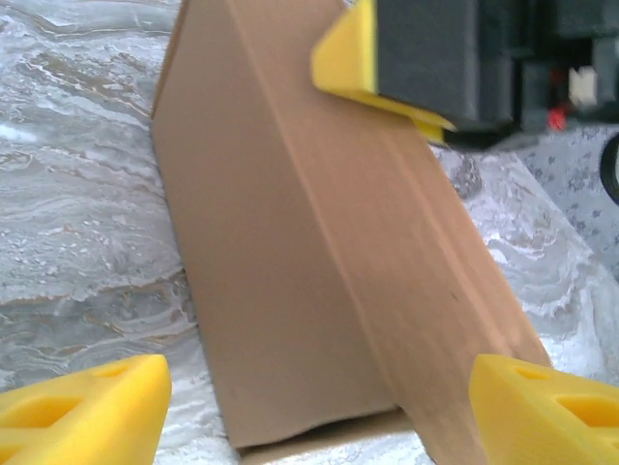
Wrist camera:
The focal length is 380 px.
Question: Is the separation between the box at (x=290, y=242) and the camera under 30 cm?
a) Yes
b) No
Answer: a

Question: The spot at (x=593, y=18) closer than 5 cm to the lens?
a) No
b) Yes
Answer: a

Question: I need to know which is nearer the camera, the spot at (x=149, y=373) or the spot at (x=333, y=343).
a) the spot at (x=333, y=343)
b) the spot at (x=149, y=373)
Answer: b

